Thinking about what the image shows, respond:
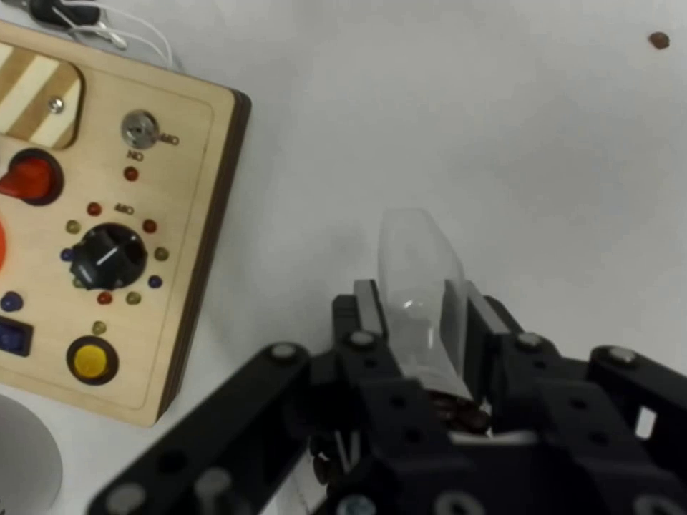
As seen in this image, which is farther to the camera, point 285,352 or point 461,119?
point 461,119

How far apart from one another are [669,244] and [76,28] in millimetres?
264

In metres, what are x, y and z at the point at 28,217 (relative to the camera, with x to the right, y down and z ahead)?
(-0.128, -0.016, 0.207)

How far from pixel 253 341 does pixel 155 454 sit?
6.32 inches

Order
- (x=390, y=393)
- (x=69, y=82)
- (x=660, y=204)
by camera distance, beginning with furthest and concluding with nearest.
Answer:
(x=660, y=204), (x=69, y=82), (x=390, y=393)

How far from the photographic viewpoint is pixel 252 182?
231mm

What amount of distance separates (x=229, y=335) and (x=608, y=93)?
0.635 feet

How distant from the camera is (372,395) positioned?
0.101 m

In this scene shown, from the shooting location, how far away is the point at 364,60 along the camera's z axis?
0.218 meters

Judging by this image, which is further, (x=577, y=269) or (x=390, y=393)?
(x=577, y=269)

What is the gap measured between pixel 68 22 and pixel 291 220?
4.82 inches

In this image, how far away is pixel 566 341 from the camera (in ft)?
0.798

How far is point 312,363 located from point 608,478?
0.206 ft

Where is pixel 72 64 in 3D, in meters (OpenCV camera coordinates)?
(-0.102, -0.073, 0.192)

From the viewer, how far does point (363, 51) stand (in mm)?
217

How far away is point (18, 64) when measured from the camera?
0.190 metres

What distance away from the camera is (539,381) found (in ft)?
0.352

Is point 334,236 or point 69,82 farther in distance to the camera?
point 334,236

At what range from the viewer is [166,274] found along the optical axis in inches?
8.32

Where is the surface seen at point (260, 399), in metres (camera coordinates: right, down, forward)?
(-0.016, 0.028, 0.104)

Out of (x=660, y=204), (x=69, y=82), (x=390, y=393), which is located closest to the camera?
(x=390, y=393)

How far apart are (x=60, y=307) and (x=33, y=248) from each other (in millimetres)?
27

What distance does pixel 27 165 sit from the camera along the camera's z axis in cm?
19.9
